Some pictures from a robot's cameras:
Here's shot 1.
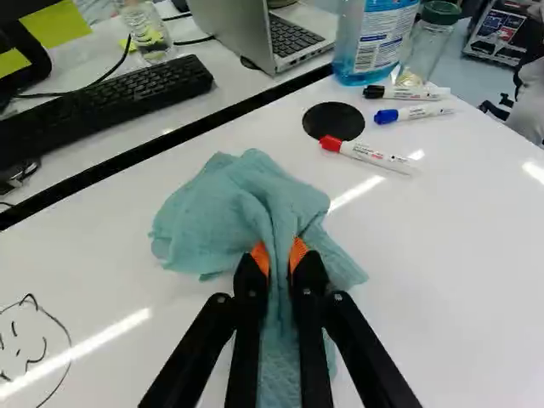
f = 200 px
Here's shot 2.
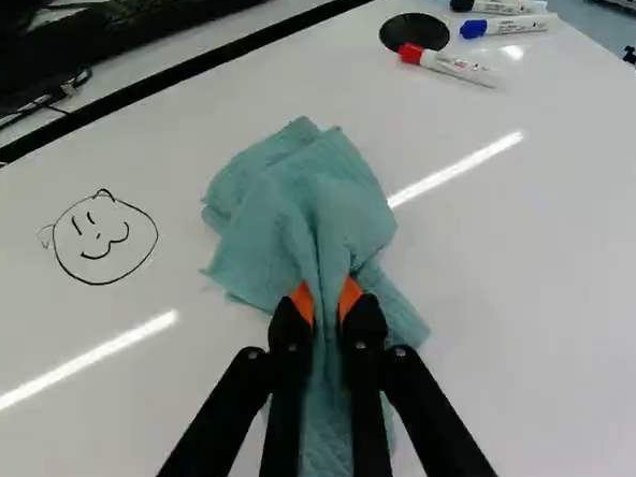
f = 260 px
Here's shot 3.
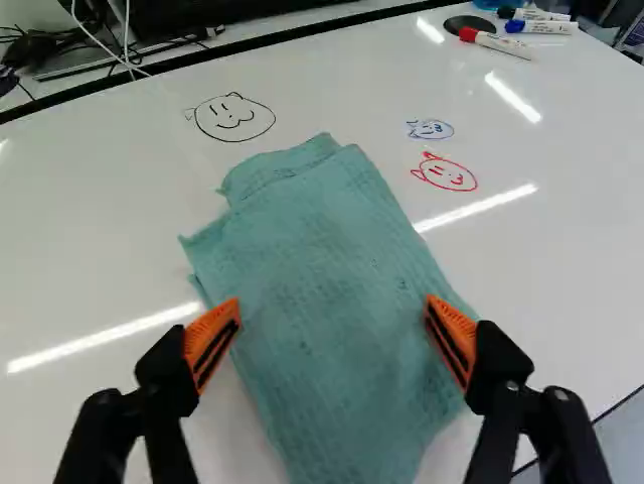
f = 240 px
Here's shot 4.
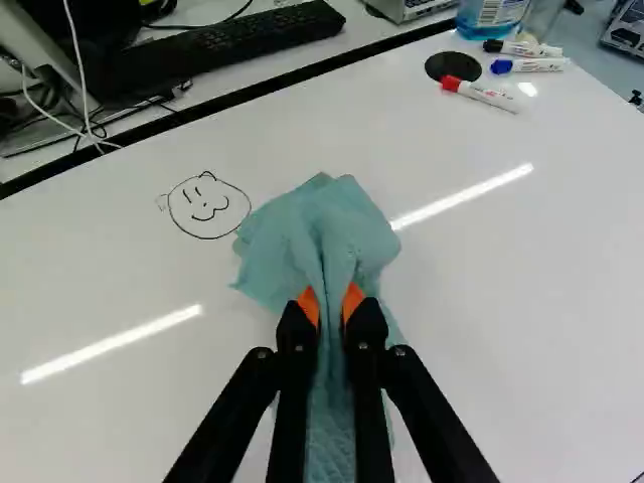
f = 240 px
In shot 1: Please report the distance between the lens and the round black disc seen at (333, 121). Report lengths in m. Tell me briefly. Around 0.297 m.
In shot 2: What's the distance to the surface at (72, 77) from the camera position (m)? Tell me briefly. 0.339 m or so.
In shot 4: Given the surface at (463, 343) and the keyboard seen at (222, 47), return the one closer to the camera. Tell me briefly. That would be the surface at (463, 343).
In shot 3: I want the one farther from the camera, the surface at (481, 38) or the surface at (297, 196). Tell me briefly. That's the surface at (481, 38).
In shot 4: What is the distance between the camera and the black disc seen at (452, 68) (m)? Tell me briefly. I'd estimate 0.387 m.
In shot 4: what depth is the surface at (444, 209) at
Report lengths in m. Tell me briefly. The surface at (444, 209) sits about 0.287 m away.
